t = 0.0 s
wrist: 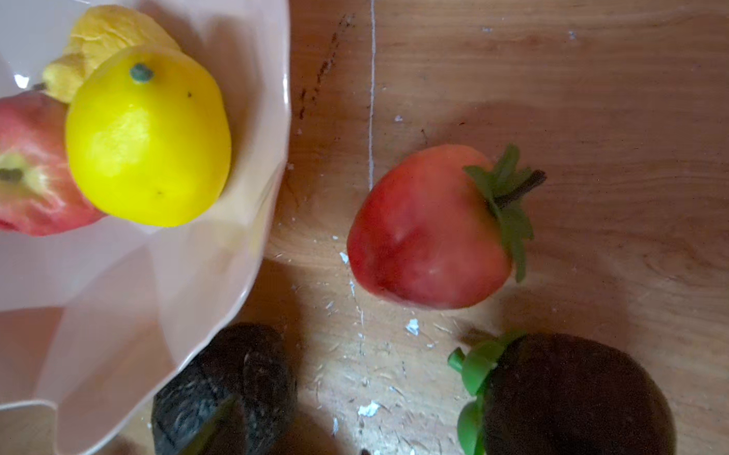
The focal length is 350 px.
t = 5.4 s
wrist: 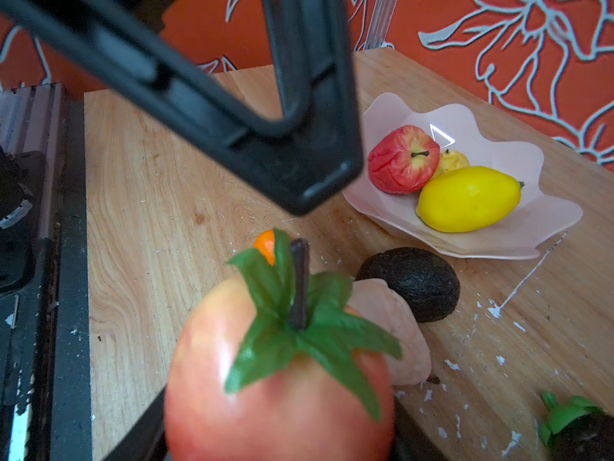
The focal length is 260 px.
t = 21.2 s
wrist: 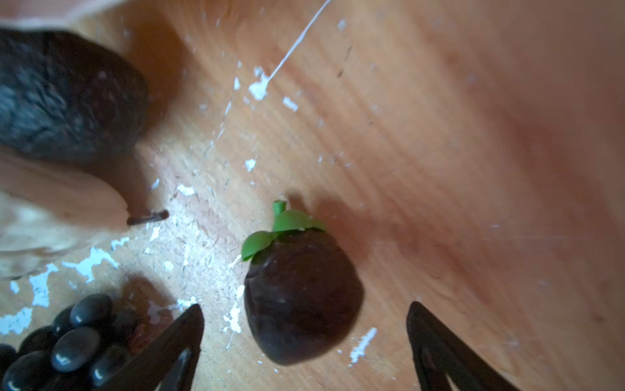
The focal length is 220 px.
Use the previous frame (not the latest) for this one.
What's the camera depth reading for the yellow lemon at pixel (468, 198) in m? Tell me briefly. The depth is 0.272 m.
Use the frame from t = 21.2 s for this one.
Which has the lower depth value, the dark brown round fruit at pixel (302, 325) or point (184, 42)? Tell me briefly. The dark brown round fruit at pixel (302, 325) is nearer.
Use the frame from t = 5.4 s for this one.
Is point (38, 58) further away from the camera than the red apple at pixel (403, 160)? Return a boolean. true
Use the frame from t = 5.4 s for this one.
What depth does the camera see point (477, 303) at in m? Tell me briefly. Somewhere near 0.279 m.
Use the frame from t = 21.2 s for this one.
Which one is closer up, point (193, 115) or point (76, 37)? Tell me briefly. point (76, 37)
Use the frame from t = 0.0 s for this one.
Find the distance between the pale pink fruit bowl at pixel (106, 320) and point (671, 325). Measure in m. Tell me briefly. Estimated: 0.268 m.
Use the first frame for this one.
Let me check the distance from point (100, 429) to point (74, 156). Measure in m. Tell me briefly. About 0.099 m apart.
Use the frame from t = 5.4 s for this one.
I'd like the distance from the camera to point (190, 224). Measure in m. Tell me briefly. Its depth is about 0.280 m.
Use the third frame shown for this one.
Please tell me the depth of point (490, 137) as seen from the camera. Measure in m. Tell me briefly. I'd estimate 0.137 m.
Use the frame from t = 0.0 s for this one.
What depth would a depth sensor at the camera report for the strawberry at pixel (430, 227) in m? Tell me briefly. I'd say 0.122 m.
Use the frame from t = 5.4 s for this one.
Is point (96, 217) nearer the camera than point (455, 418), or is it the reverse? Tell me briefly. Point (455, 418) sits closer.
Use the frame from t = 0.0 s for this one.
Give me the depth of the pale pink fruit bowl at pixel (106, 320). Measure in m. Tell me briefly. 0.190 m.
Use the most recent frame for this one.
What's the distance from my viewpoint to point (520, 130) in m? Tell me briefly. 0.136 m.
